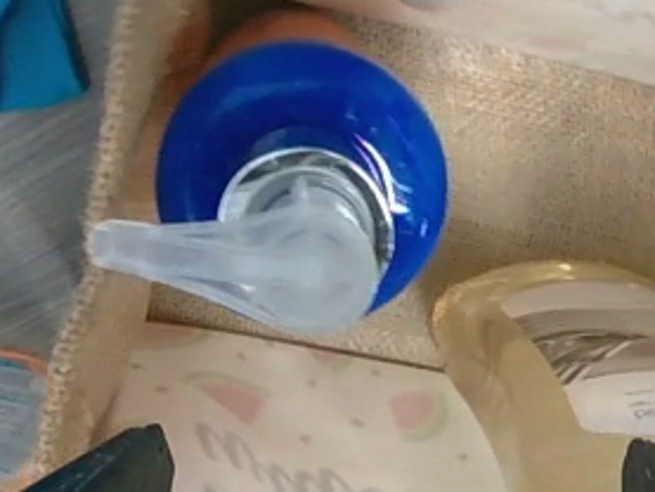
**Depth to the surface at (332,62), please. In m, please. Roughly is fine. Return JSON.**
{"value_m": 0.17}

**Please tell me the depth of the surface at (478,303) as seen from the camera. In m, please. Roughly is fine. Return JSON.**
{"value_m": 0.30}

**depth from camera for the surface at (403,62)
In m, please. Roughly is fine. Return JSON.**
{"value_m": 0.30}

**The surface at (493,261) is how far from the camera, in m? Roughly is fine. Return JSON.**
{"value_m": 0.32}

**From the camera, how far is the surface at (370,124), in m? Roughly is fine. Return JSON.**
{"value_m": 0.17}

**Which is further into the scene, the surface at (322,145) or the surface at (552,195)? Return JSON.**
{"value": "surface at (552,195)"}

